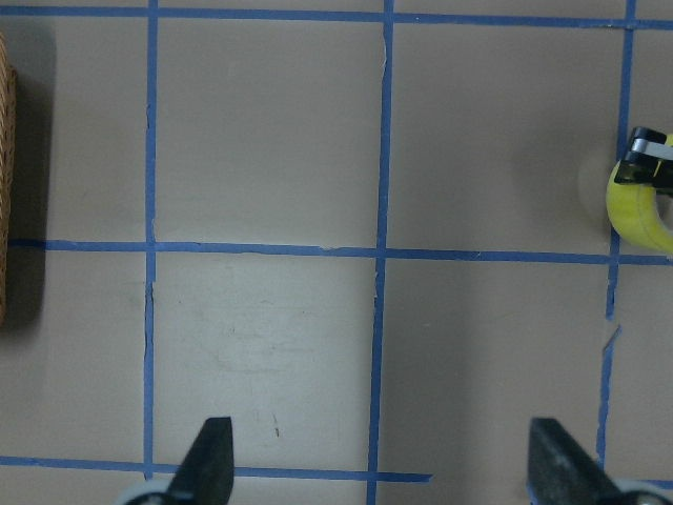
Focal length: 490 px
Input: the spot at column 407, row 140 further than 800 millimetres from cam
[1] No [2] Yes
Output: 1
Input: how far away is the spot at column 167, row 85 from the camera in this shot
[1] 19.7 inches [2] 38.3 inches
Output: 1
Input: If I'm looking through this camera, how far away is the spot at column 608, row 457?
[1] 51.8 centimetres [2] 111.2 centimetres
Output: 1
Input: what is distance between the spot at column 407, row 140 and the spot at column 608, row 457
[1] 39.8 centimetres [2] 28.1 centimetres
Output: 1
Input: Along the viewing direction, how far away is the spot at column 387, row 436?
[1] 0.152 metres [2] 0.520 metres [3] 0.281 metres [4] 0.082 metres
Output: 2
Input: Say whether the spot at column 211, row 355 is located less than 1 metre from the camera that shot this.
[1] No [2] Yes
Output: 2
